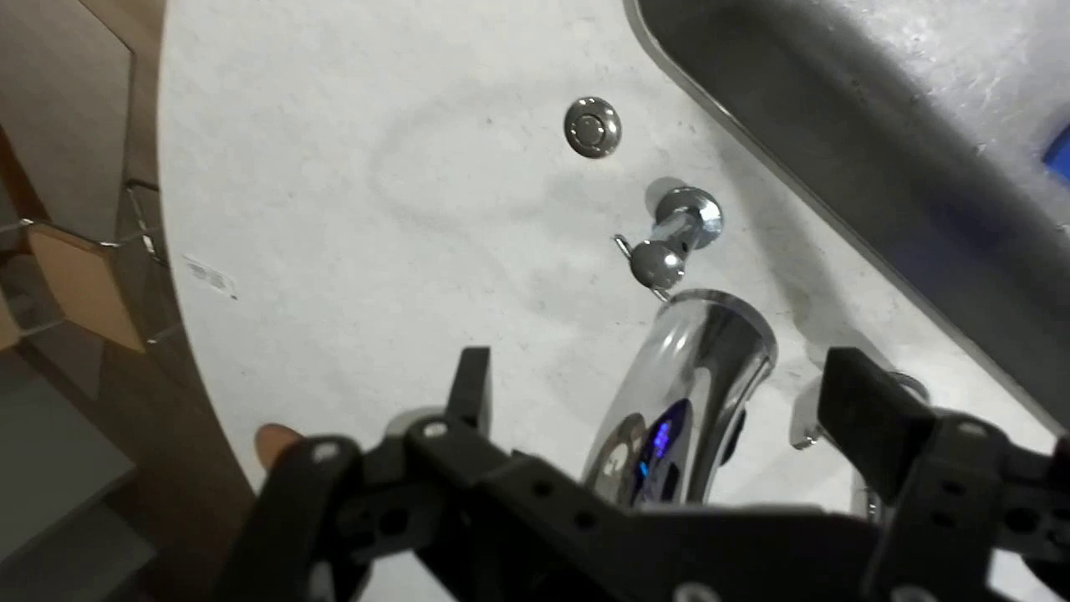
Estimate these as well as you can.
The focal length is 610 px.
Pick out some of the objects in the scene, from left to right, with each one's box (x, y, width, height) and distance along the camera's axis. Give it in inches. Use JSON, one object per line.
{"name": "wooden chair", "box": [27, 222, 118, 131], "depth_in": 84.8}
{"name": "round metal button", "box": [564, 97, 57, 61], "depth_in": 18.3}
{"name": "chrome faucet", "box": [614, 186, 110, 116], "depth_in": 17.3}
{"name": "stainless steel sink", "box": [625, 0, 445, 426], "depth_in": 22.3}

